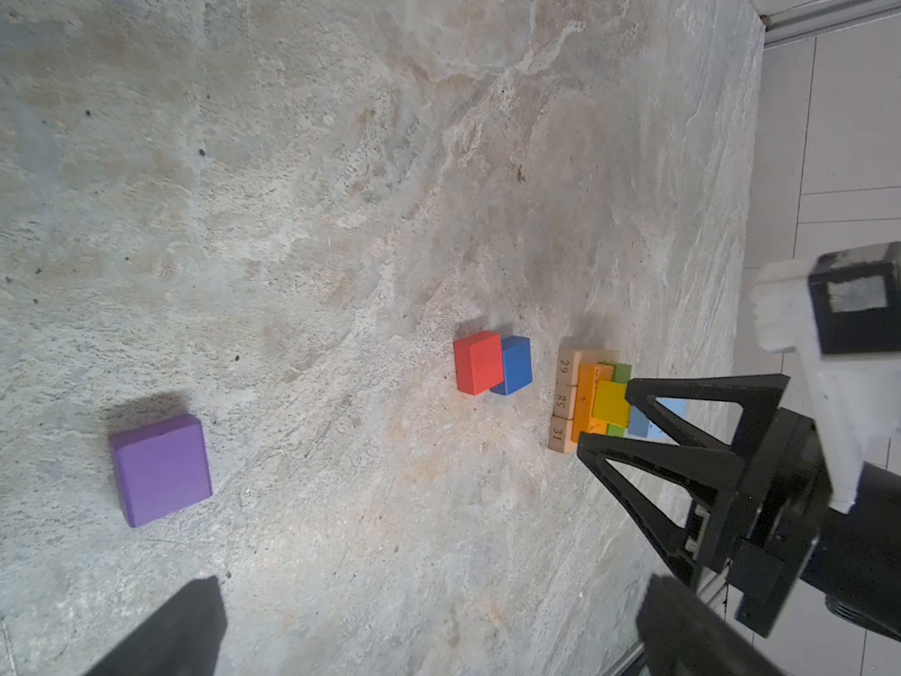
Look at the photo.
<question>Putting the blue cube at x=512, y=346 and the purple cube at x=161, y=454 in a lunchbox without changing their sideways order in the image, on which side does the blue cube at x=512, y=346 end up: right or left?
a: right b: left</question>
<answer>a</answer>
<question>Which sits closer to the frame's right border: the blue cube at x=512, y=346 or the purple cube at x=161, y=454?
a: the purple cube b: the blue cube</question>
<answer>b</answer>
